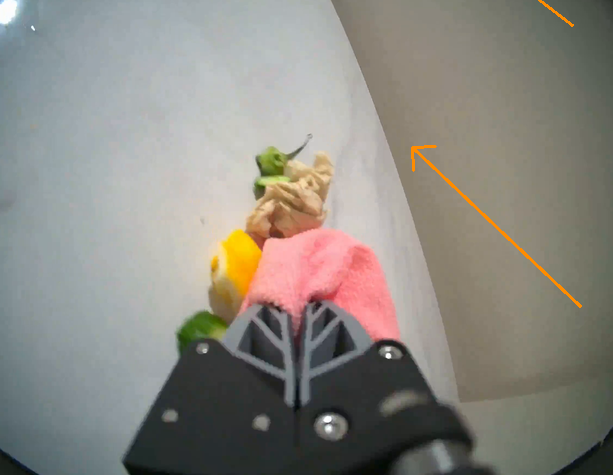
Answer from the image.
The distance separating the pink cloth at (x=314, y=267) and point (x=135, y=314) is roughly 73 millimetres.
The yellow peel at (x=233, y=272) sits 110 millimetres from the camera.
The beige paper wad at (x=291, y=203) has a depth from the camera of 138 millimetres.
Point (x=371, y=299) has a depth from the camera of 121 millimetres.
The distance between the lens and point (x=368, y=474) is 39 millimetres.
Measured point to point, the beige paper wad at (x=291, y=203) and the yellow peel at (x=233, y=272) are 48 millimetres apart.
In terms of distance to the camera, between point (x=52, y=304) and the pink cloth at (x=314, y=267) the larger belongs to the pink cloth at (x=314, y=267).
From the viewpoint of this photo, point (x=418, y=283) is 554 millimetres away.
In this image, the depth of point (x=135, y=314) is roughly 83 millimetres.
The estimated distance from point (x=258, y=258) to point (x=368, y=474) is 92 millimetres.
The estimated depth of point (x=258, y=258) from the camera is 120 millimetres.
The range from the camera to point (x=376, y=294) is 123 millimetres.
